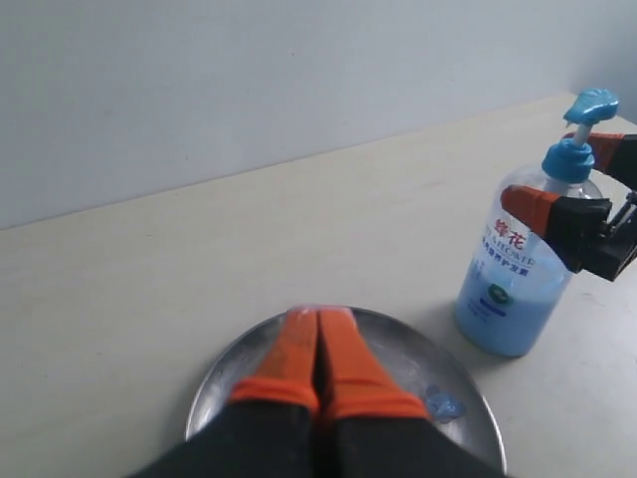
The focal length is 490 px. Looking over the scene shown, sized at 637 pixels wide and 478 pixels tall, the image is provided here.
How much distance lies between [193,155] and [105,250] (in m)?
0.17

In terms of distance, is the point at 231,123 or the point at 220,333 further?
the point at 231,123

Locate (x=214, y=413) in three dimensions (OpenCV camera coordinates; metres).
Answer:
(-0.086, 0.166, 0.417)

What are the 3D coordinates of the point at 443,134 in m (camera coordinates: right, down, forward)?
(0.214, -0.139, 0.831)

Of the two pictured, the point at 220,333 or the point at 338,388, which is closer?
the point at 338,388

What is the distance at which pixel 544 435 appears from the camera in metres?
0.42

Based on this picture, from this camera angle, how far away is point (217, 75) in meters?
0.61

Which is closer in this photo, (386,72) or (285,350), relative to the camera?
(285,350)

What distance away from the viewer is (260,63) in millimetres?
625

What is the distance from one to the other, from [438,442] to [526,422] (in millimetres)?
428

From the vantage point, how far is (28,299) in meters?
0.51

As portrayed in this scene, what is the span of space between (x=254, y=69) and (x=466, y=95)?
40.2 cm

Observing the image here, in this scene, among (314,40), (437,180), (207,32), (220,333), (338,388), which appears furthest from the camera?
(437,180)

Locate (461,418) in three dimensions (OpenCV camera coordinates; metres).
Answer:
(0.125, 0.175, 0.429)

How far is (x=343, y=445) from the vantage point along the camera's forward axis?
0.07 m

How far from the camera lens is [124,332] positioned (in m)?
0.48

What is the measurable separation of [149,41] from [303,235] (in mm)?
282

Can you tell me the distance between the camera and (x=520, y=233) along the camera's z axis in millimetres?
406

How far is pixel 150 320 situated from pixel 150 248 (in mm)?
108

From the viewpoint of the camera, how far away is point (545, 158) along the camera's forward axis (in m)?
0.40

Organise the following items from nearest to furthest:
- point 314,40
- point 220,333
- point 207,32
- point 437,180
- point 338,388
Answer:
point 338,388, point 220,333, point 207,32, point 314,40, point 437,180

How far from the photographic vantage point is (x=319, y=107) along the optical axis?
0.71 m

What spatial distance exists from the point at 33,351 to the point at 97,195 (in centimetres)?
22.4
